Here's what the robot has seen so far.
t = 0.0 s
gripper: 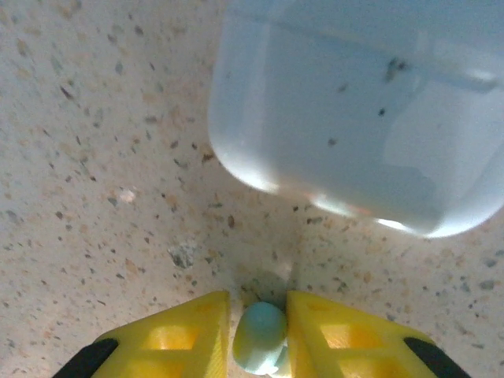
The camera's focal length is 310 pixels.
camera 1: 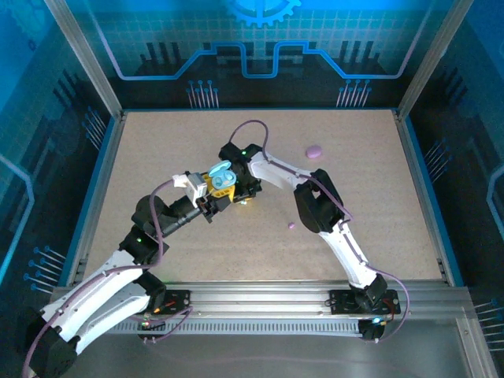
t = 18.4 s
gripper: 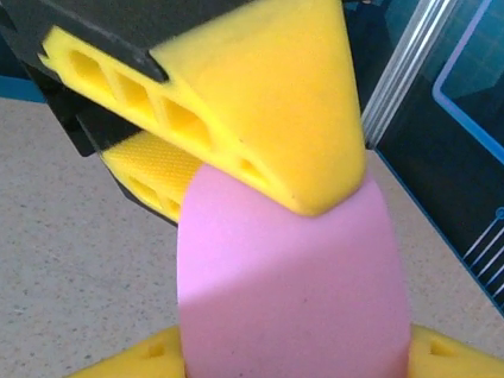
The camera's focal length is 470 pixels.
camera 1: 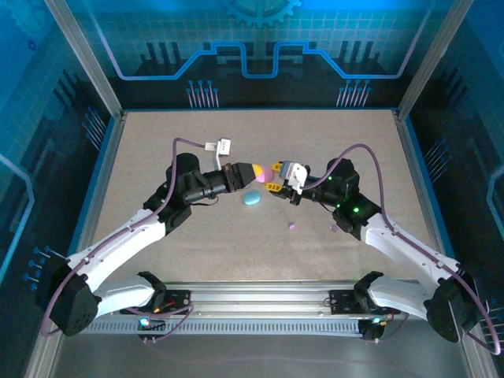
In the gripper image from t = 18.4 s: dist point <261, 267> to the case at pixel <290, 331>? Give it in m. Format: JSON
{"value_m": 0.012}
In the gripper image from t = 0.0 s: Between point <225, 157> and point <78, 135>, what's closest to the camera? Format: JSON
{"value": "point <225, 157>"}
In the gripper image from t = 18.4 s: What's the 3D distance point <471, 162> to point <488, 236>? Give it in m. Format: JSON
{"value_m": 0.120}
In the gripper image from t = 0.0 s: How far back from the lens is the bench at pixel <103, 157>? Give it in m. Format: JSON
{"value_m": 0.084}
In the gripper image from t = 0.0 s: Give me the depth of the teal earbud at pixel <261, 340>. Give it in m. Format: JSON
{"value_m": 0.084}
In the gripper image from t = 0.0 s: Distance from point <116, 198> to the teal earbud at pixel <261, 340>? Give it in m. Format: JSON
{"value_m": 0.057}
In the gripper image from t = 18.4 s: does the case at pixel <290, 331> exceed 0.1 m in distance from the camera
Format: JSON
{"value": false}
